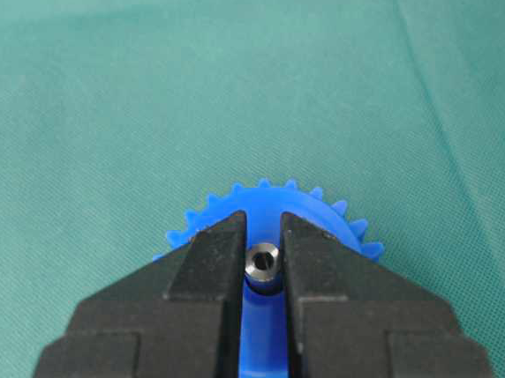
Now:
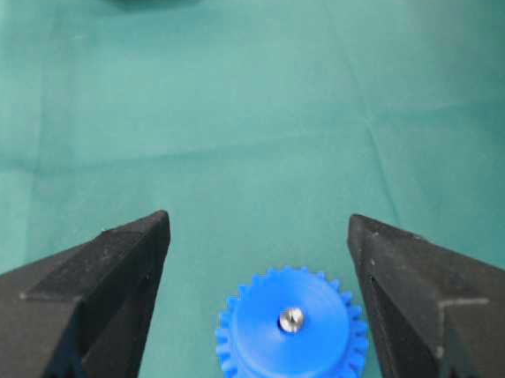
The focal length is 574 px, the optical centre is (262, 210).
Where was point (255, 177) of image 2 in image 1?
[218, 46]
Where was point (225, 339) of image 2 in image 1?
hidden
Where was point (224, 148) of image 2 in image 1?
[172, 4]
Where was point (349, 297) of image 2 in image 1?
[363, 225]
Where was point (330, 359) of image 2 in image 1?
hidden
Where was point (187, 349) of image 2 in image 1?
hidden
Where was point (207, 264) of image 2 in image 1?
[145, 176]
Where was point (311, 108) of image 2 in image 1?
out of view
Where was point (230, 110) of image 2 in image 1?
out of view
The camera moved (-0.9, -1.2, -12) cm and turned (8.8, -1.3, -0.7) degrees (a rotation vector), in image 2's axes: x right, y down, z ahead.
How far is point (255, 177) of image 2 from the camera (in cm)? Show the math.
Match in image 1: (218, 46)
Lens distortion: small
Corrected for the turn = (218, 46) rotated by (-8.8, 1.3, 0.7) degrees = (234, 138)
Parallax in y = 138 - 177 = -39 px
Pixels from centre = 138 - 210 = -72 px
Depth = (focal length × move down - pixels from centre × move ahead) / parallax = (574 × (-1.2) - (-72) × (-12)) / (-39) = (-688.8 - 864) / (-39) = -1552.8 / (-39) = 39.8 cm
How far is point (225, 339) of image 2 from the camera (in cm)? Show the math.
Match in image 1: hidden, so can't triangulate
Depth ≈ 29.8 cm
